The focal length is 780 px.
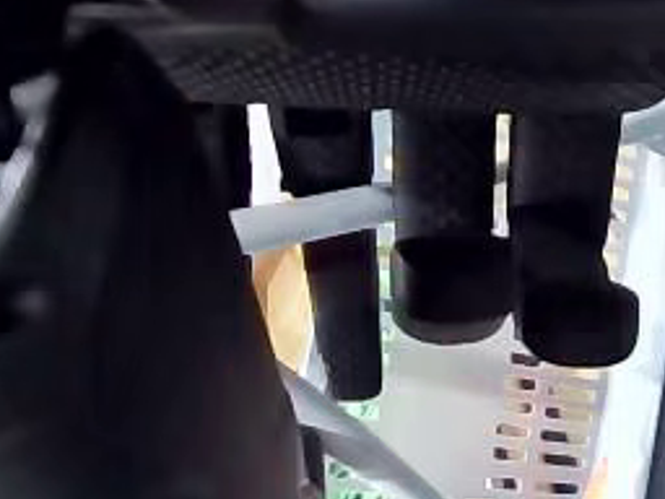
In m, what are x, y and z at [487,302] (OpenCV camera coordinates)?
(0.027, 0.009, 0.134)

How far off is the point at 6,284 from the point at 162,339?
0.047 ft

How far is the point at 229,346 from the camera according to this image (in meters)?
0.08

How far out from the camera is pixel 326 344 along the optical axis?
15.9 centimetres

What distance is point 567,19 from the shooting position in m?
0.06

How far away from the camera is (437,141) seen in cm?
12.1

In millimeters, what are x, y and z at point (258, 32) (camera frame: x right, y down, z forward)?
(-6, -17, 64)

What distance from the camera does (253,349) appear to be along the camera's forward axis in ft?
0.27

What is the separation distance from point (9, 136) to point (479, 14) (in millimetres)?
36

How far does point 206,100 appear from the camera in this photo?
3.04 inches

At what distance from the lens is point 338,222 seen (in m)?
0.13

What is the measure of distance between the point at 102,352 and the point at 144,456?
1.2cm

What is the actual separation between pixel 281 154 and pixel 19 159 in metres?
0.08

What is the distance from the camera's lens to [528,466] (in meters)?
0.38

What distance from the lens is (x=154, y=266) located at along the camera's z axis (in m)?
0.07

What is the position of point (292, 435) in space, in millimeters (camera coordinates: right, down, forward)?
(-4, 21, 90)
